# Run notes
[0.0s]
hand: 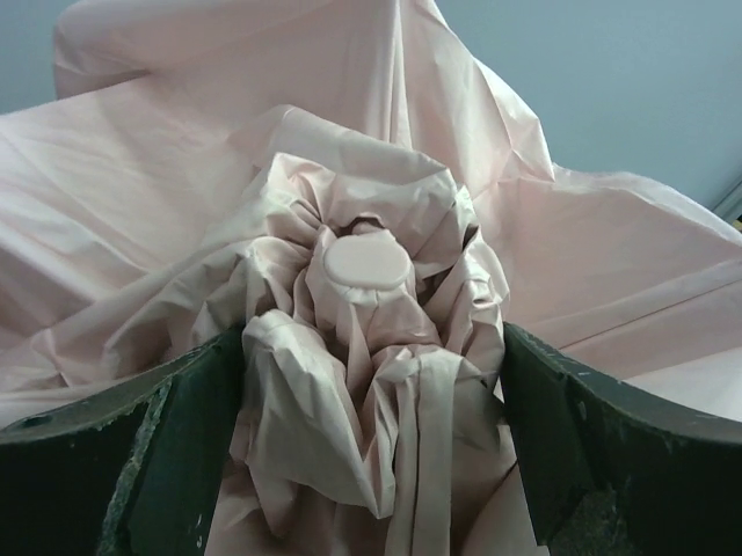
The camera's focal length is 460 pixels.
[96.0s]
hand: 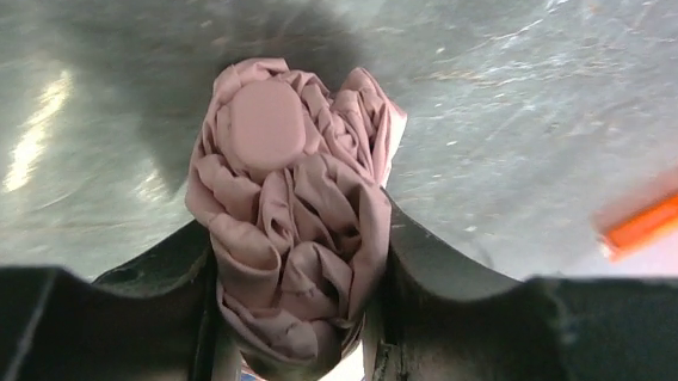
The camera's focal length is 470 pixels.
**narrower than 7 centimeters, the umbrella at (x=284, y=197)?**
Yep.

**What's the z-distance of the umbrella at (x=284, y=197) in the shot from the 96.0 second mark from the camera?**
The depth is 9.4 centimeters.

